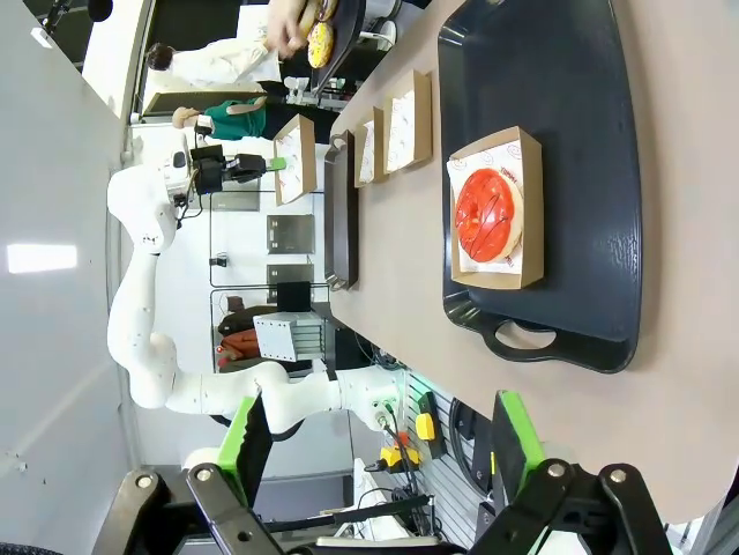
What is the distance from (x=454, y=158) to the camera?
0.448 metres

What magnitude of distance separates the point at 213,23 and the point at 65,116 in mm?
2193

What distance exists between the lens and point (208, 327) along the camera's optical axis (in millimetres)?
4270

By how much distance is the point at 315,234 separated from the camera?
465.3cm

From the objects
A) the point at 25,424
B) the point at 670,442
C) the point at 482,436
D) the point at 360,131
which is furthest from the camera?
the point at 25,424

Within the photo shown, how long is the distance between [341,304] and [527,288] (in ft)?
2.582

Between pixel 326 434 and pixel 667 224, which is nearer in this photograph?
pixel 667 224

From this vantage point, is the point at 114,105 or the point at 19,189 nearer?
the point at 19,189

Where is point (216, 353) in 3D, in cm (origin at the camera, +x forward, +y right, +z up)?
(427.6, -166.1, -72.4)

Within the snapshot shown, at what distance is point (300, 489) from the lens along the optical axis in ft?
15.424

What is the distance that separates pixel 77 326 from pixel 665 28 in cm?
376.1

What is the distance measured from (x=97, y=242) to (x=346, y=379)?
11.109 feet

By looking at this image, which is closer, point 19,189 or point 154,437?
point 19,189

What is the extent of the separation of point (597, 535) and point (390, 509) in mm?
758

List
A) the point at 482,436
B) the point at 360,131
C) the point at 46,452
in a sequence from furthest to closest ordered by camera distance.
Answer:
the point at 46,452 → the point at 360,131 → the point at 482,436

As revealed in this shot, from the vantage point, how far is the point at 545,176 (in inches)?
14.02

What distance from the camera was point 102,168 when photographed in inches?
132.24

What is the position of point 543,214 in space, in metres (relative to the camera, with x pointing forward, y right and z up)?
(0.361, 0.159, 0.066)

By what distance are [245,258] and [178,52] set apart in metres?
2.526

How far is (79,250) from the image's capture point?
115.08 inches

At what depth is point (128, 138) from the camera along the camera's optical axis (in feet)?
13.141

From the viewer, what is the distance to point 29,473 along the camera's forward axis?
5.858 feet

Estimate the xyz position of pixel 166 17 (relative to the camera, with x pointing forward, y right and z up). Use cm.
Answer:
(366.4, -231.1, 303.6)
